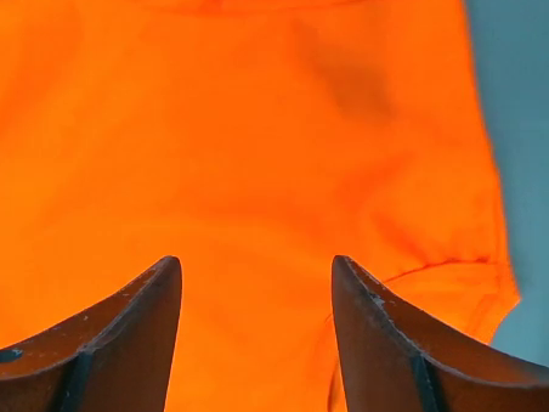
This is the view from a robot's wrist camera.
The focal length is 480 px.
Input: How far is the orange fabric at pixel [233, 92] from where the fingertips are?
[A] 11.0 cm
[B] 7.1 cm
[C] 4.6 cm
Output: A
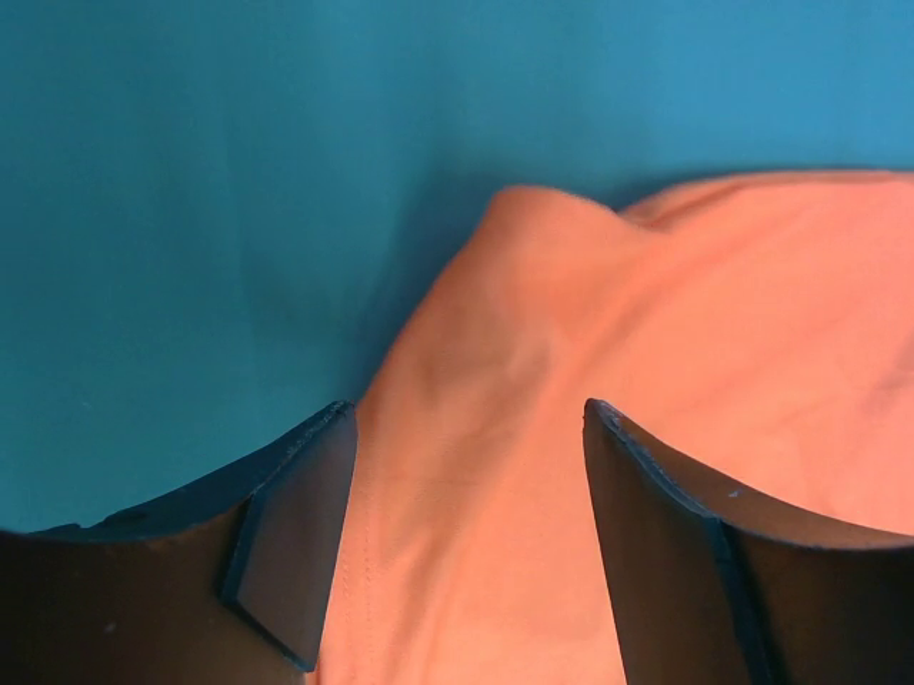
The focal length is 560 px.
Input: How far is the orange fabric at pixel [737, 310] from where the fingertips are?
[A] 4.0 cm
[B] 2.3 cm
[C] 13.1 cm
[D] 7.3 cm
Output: C
